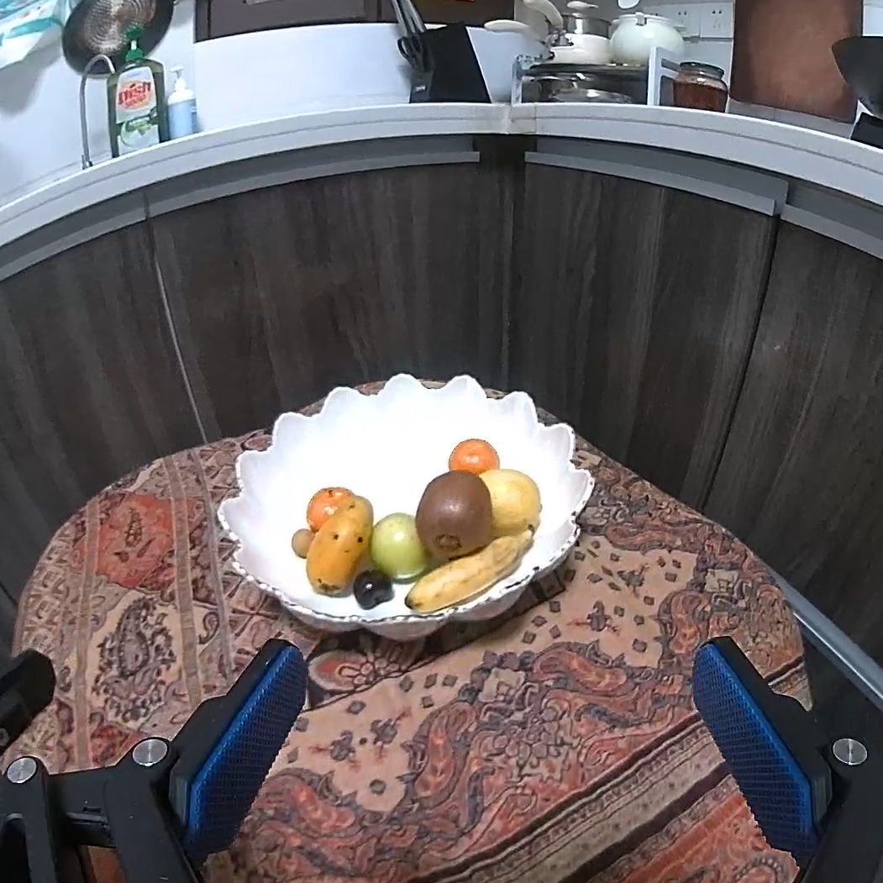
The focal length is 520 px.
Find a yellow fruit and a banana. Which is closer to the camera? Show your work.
Yellow fruit: pixel (513, 499), depth ≈ 38.5 cm
Banana: pixel (465, 578), depth ≈ 34.8 cm
Comparison: 34.8 < 38.5
Closer to the camera: banana
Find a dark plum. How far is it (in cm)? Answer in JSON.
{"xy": [374, 587], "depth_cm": 35.4}
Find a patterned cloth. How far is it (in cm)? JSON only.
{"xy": [491, 757], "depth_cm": 28.5}
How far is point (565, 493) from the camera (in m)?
0.40
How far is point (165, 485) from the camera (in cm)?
46.8
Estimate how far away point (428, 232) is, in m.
0.58
